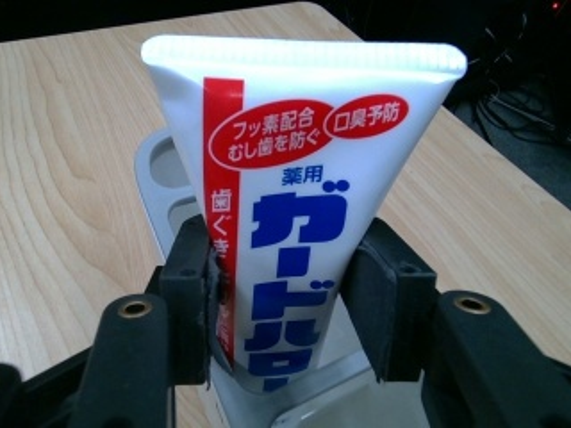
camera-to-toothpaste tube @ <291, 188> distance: 71 millimetres
